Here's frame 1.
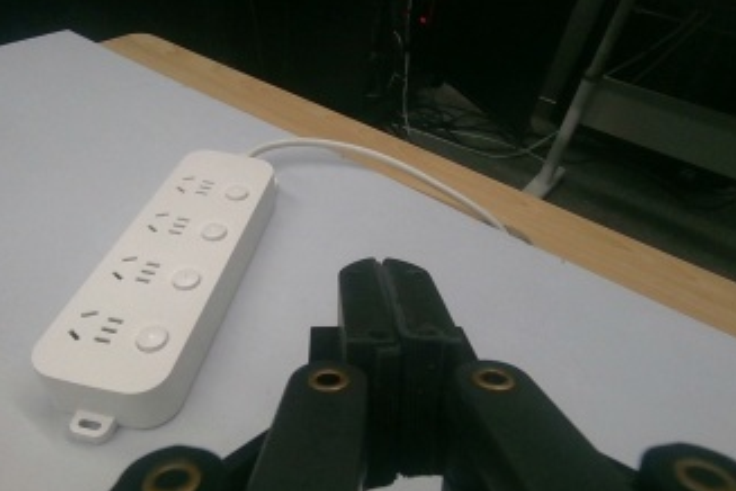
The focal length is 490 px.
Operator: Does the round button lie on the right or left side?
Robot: left
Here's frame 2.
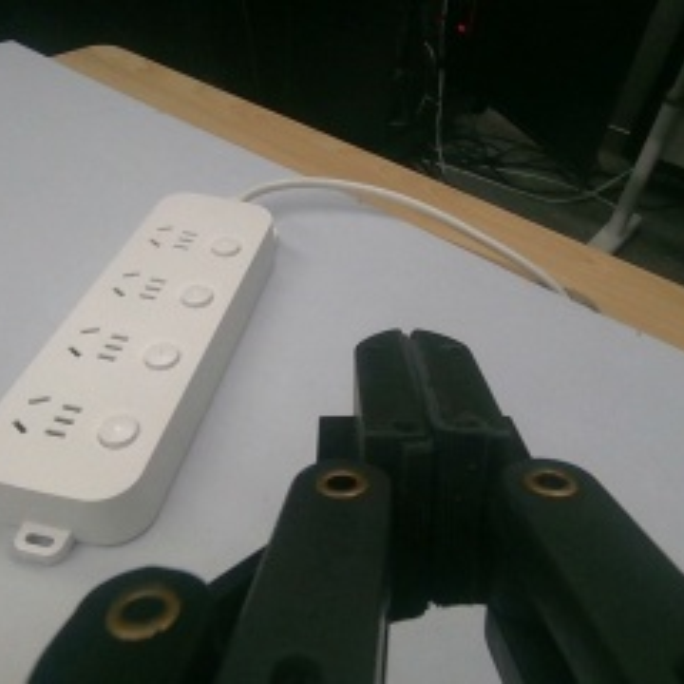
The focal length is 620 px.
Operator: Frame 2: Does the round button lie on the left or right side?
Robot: left
